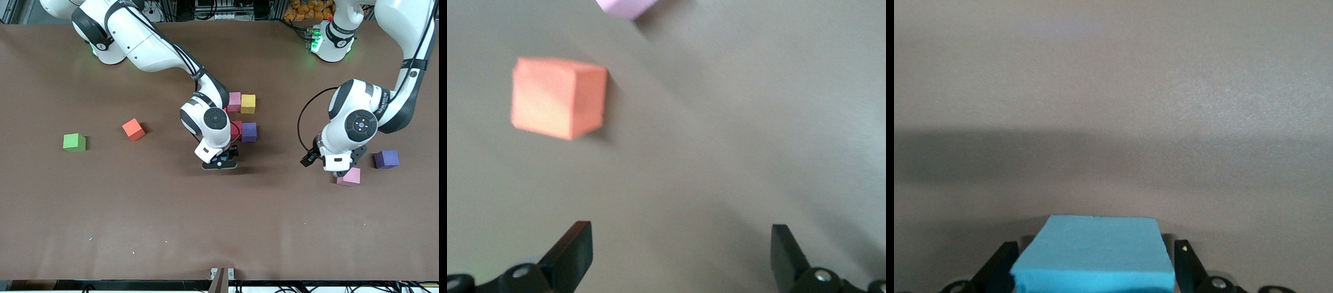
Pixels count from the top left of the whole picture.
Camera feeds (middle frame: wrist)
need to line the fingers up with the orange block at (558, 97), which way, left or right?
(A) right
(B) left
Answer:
(B) left
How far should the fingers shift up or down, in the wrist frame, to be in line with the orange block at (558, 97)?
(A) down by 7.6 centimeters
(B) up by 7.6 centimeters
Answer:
(B) up by 7.6 centimeters
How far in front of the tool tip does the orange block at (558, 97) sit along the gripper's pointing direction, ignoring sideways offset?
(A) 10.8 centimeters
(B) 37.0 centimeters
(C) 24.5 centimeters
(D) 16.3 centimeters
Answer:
(A) 10.8 centimeters
